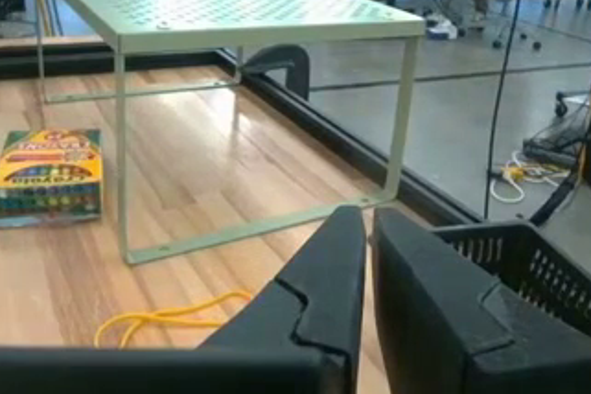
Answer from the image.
how far forward must the claw go to be level with the box at (48,179)
A) 12.9 centimeters
B) 29.2 centimeters
C) 19.4 centimeters
D) 8.6 centimeters
Answer: B) 29.2 centimeters
Find the left/right offset of the box at (48,179) relative to the tips of the gripper.
A) 20.6 centimeters right
B) 20.6 centimeters left
Answer: B) 20.6 centimeters left
